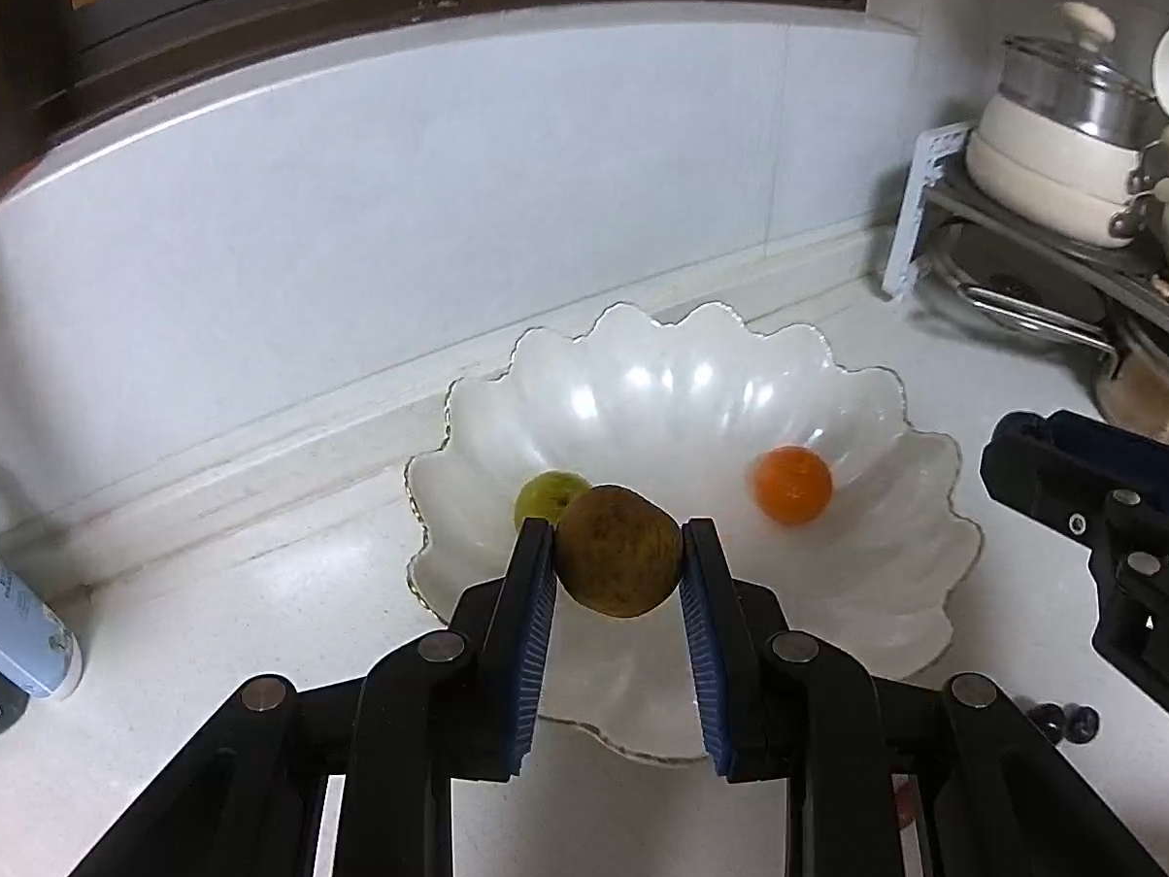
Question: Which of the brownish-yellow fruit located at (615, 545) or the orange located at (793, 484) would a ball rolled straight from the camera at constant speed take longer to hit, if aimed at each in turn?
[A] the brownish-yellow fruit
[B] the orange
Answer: [B] the orange

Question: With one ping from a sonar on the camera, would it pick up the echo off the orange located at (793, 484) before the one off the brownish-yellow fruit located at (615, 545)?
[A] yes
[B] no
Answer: [B] no

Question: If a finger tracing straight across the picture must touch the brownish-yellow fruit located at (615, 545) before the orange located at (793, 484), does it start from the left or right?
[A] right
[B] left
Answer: [B] left

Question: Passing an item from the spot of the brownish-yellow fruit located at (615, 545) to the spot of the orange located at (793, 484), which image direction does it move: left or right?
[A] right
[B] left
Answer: [A] right

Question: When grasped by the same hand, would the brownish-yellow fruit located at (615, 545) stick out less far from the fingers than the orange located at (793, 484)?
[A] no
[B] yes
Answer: [B] yes

